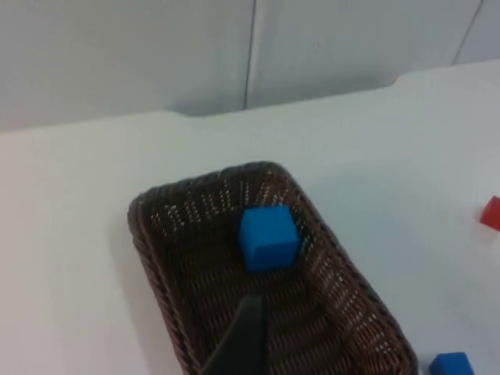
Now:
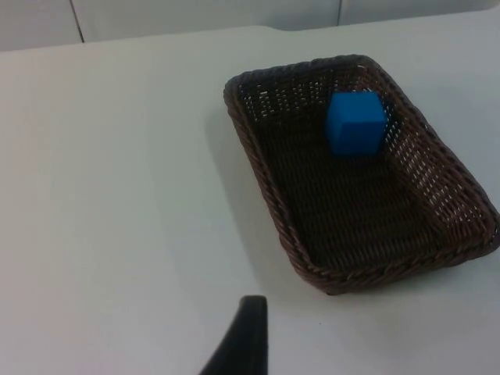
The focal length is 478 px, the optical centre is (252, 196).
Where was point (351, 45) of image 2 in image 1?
[260, 133]
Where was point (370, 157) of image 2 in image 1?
[285, 270]
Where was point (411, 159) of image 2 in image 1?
[325, 278]
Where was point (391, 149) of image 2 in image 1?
[305, 263]
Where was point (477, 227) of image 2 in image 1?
[393, 363]
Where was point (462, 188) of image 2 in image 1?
[376, 318]
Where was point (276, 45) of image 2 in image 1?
[184, 135]
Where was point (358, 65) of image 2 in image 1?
[267, 172]
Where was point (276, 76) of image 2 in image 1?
[184, 191]
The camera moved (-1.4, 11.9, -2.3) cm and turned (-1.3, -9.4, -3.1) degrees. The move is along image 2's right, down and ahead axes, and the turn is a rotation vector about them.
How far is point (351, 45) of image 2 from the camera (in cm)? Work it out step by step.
Match in image 1: (260, 133)
Lens distortion: small
Corrected for the turn = (260, 133) rotated by (1.3, 9.4, 3.1) degrees = (343, 123)
Shift in y = 123 - 45 = 78 px
Pixels from centre = 123 - 196 = -73 px
Depth = (focal length * move down - pixels from centre * move ahead) / shift = (478 * 11.9 - (-73) * (-2.3)) / 78 = (5688.2 - 167.9) / 78 = 5520.3 / 78 = 70.8 cm
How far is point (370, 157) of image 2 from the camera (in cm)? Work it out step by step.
Match in image 1: (285, 270)
Lens distortion: small
Corrected for the turn = (285, 270) rotated by (1.3, 9.4, 3.1) degrees = (361, 264)
Shift in y = 264 - 157 = 107 px
Pixels from centre = 264 - 196 = 68 px
Depth = (focal length * move down - pixels from centre * move ahead) / shift = (478 * 11.9 - 68 * (-2.3)) / 107 = (5688.2 - (-156.4)) / 107 = 5844.6 / 107 = 54.6 cm
